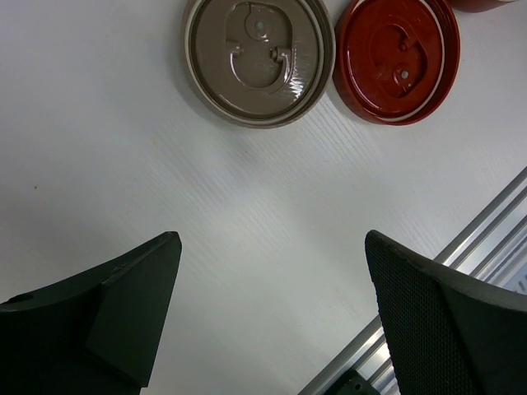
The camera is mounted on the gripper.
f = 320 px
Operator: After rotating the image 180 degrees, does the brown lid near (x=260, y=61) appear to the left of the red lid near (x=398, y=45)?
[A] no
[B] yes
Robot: A
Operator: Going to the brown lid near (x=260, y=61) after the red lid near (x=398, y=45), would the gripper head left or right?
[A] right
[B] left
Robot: B
